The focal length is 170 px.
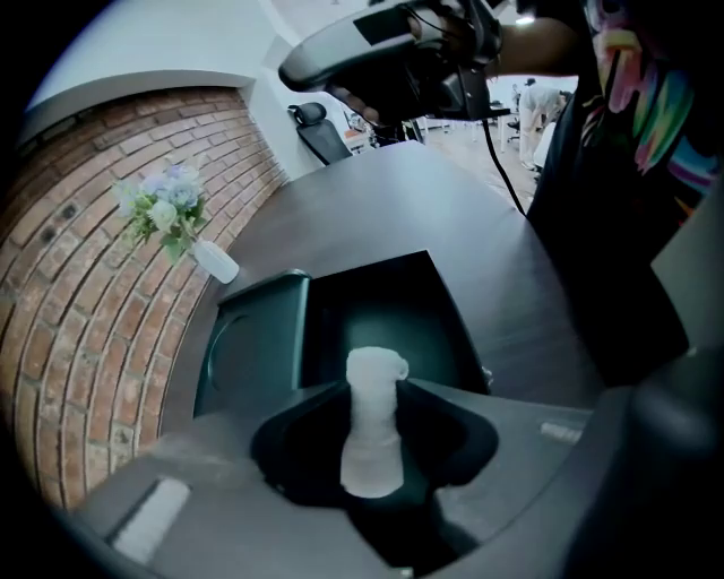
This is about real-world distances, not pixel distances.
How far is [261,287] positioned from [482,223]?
326 millimetres

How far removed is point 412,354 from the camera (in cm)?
16.3

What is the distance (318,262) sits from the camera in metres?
0.292

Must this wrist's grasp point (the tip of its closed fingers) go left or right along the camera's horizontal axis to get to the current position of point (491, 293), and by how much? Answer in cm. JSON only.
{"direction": "right", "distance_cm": 13.7}

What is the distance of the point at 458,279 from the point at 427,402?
170mm

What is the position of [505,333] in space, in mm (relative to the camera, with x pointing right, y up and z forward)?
(143, -42, 146)

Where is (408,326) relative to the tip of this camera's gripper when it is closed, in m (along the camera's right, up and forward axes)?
(0.038, 0.017, 0.070)

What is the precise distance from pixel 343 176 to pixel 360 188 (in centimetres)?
17.8

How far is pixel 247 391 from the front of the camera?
4.50 inches

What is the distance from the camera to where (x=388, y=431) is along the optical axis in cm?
8.6

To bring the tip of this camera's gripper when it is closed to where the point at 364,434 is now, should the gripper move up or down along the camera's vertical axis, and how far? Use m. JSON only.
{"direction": "down", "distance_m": 0.032}

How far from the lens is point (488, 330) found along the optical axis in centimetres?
15.4

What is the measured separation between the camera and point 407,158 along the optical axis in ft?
1.613

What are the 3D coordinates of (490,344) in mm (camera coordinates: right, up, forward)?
(124, -52, 146)

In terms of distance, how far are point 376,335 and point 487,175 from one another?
83.14 inches

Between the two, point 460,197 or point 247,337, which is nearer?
point 247,337

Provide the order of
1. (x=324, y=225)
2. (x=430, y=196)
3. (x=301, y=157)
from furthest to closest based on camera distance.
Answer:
(x=301, y=157)
(x=324, y=225)
(x=430, y=196)

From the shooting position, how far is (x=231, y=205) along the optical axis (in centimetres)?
52.5

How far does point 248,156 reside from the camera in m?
0.603

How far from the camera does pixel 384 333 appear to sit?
7.22 inches

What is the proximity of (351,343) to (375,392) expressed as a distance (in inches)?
4.00

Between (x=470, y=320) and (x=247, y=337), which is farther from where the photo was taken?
(x=470, y=320)

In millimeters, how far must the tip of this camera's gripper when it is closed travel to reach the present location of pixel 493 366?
118

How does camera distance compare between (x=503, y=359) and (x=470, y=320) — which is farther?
(x=470, y=320)

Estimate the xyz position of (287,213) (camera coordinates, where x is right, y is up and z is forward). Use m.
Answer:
(-0.253, 0.256, 0.490)

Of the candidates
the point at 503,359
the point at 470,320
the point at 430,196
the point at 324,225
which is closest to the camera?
the point at 503,359

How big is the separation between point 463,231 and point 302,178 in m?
0.858
